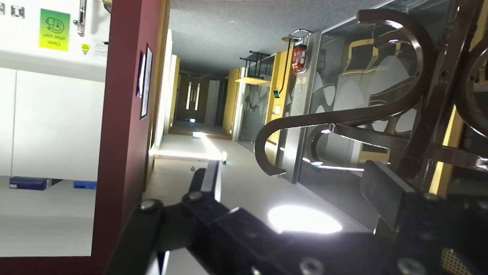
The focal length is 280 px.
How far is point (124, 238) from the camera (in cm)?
9.0
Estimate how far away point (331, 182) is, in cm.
479.0
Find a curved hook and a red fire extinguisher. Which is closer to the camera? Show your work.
Curved hook: at (355, 117), depth: about 42.9 cm
Red fire extinguisher: at (300, 48), depth: about 561.3 cm
Depths: 42.9 < 561.3
Closer: curved hook
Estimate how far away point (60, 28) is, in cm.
239.9
